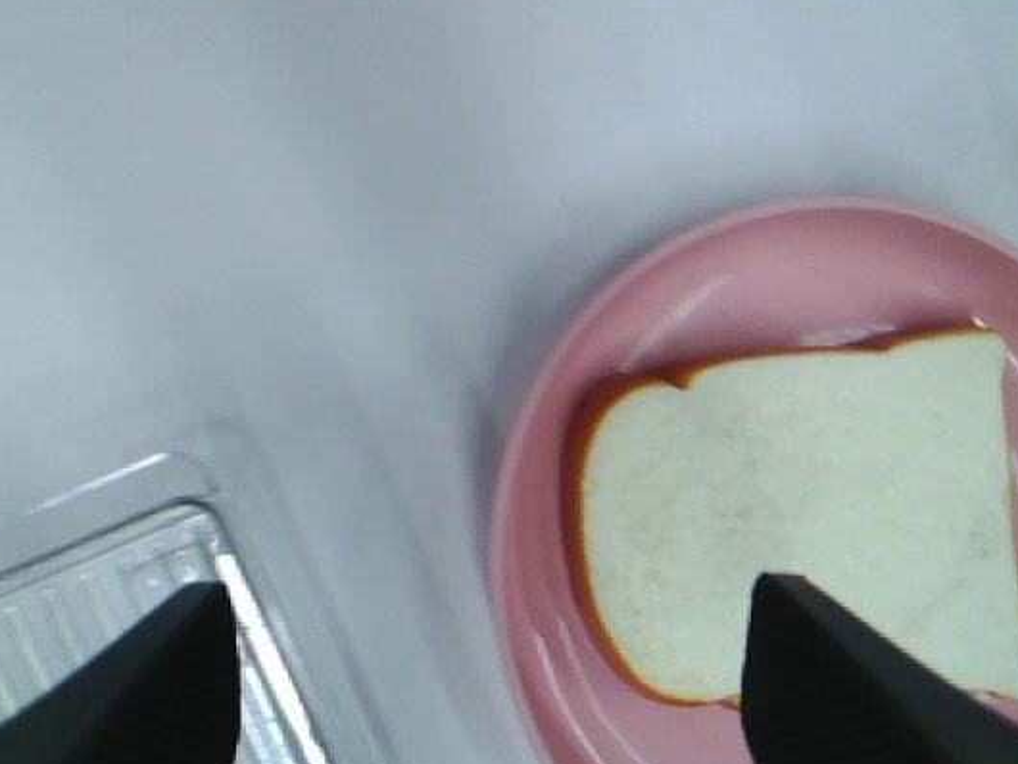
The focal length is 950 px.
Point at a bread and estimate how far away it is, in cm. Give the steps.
Position in the image: (848, 467)
Edge pixels: (569, 541), (1010, 511)
Size in pixels = sqrt((1010 - 569)^2 + (541 - 511)^2) = 442 px
True size ≈ 13.0 cm
Distance = focal length * true size / size in pixels = 950 * 13.0 / 442 = 27.9 cm
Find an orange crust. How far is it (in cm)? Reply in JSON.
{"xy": [677, 375], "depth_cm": 27.0}
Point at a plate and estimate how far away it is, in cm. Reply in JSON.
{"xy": [830, 269], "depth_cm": 28.3}
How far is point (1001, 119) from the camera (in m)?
0.304
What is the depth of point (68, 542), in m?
0.267
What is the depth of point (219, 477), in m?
0.273
